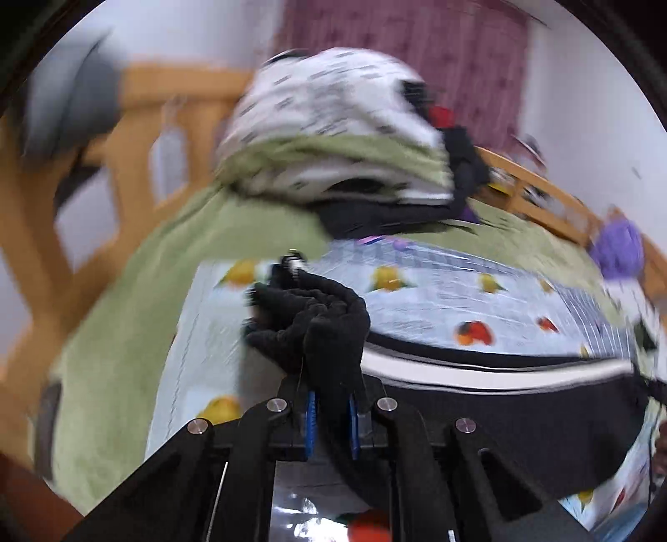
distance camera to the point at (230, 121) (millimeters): 570
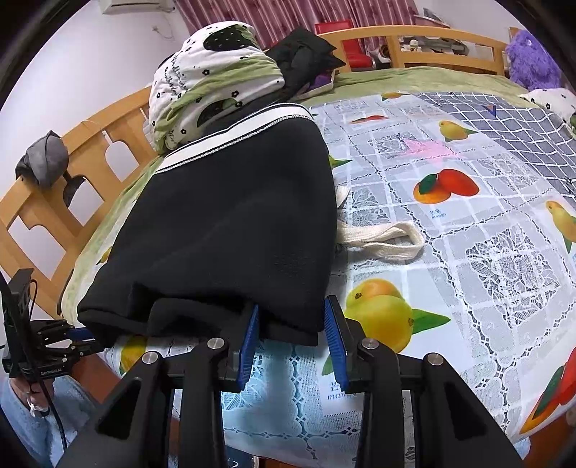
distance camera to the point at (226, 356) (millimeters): 73
